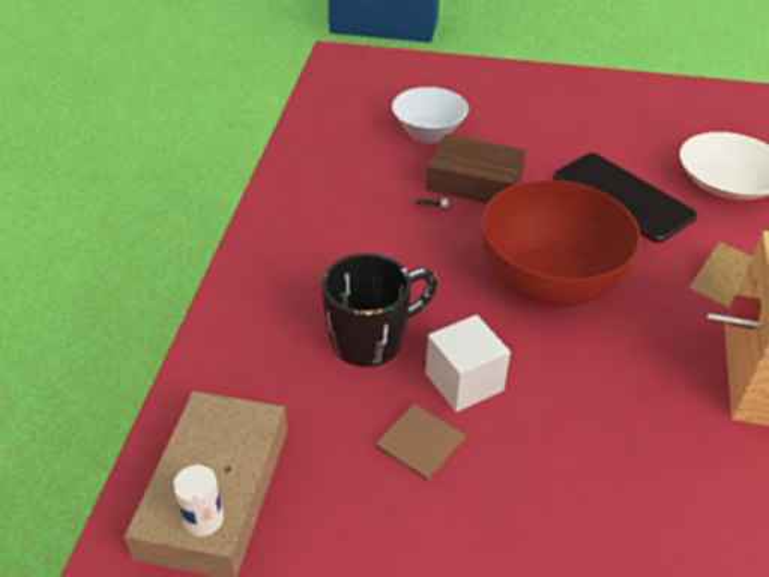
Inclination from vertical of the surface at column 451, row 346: 89°
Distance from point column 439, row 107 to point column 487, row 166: 15.1 centimetres
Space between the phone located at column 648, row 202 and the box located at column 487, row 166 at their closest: 3.3 centimetres
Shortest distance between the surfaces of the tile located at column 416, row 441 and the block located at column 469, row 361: 1.8 centimetres
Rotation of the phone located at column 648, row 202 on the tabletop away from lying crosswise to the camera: 50°
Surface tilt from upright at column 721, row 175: 90°
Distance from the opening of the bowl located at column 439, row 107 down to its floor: 2.7 centimetres
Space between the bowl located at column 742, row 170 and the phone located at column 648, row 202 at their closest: 2.8 centimetres
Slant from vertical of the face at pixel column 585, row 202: 8°
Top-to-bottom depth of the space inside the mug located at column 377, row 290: 6.9 centimetres
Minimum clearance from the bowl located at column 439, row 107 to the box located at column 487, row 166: 1.0 centimetres
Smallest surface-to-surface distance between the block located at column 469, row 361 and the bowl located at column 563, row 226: 5.8 centimetres
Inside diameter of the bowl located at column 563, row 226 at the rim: 14.0 centimetres
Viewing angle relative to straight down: 47°
